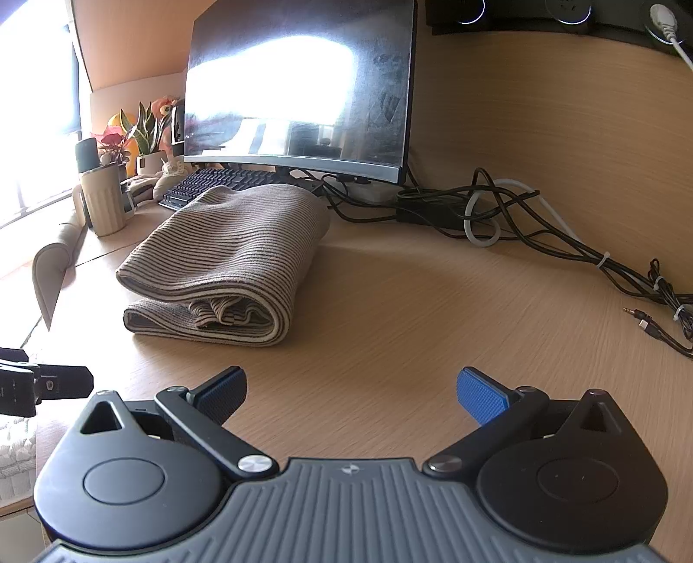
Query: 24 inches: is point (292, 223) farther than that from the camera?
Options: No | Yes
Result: No
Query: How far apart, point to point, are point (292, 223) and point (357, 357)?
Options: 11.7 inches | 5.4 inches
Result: 5.4 inches
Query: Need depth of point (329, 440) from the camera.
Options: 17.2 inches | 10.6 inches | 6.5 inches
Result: 6.5 inches
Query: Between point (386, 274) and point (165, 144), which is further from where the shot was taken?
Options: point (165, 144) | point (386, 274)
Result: point (165, 144)
